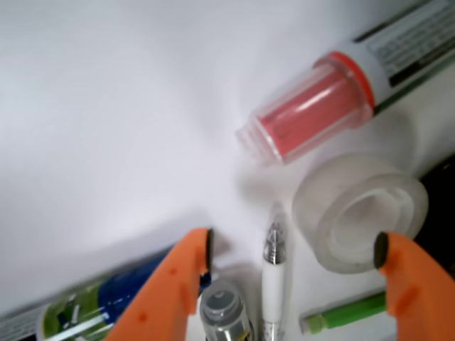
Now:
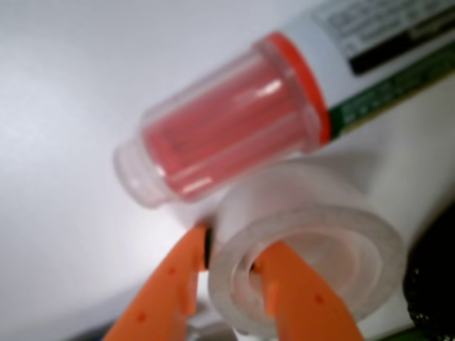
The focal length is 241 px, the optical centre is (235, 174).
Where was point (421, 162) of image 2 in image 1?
[395, 136]
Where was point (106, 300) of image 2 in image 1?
[155, 231]
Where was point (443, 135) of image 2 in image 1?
[410, 117]
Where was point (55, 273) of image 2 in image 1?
[122, 201]
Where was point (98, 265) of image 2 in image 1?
[159, 196]
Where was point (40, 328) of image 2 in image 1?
[89, 258]
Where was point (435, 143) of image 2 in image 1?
[405, 122]
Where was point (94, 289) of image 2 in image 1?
[149, 219]
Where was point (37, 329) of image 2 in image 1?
[85, 259]
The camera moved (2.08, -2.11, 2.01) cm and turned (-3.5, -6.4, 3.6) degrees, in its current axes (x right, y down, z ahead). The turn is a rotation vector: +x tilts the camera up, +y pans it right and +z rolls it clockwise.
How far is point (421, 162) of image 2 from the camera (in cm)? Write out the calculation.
Same point in image 1: (395, 136)
Lens distortion: small
With the camera's turn undone = (395, 136) rotated by (3.5, 6.4, -3.6) degrees = (436, 105)
Parallax in y = 105 - 162 = -57 px
Pixels from centre = 105 - 174 = -69 px
Depth = (focal length × move down - pixels from centre × move ahead) / parallax = (241 × (-2.11) - (-69) × 2.01) / (-57) = (-508.51 - (-138.69)) / (-57) = -369.82 / (-57) = 6.5 cm
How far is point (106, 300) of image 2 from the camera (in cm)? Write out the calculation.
Same point in image 1: (155, 231)
Lens distortion: small
With the camera's turn undone = (155, 231) rotated by (3.5, 6.4, -3.6) degrees = (188, 218)
Parallax in x = 188 - 106 = 82 px
Pixels from centre = 188 - 235 = -47 px
Depth = (focal length × move right - pixels from centre × move ahead) / parallax = (241 × 2.08 - (-47) × 2.01) / 82 = (501.28 - (-94.47)) / 82 = 595.75 / 82 = 7.3 cm
